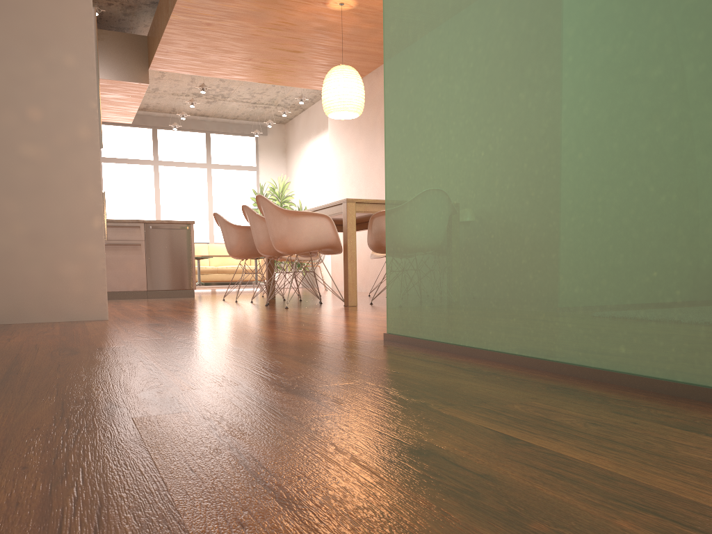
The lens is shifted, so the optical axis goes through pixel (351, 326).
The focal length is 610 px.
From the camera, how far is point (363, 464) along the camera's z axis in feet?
2.62

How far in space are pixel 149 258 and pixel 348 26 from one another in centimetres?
333

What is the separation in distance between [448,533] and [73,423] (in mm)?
737

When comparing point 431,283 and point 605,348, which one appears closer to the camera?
point 605,348

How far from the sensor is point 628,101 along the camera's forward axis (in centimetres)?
126

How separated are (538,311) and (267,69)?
23.0 feet

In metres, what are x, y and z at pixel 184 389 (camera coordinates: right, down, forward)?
(-0.37, 0.14, 1.35)

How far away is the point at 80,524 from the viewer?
62 cm

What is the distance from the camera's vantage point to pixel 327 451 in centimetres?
86

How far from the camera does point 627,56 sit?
126cm

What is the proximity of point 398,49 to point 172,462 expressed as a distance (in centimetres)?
174

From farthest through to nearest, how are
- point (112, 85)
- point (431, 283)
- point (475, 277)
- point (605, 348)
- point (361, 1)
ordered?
point (112, 85)
point (361, 1)
point (431, 283)
point (475, 277)
point (605, 348)

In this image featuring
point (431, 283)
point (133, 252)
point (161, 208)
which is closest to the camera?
point (431, 283)

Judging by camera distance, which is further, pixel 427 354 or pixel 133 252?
pixel 133 252

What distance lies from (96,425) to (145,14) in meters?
7.75

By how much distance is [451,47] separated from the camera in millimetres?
1812

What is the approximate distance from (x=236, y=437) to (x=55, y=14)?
3432mm

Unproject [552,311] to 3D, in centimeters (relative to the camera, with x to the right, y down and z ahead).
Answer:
(49, -4, 149)

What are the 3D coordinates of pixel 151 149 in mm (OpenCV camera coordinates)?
(-3844, -3394, 11785)

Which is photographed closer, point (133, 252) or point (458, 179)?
point (458, 179)

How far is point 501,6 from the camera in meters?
1.60

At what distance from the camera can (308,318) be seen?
3.50m

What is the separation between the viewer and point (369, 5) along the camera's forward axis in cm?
584
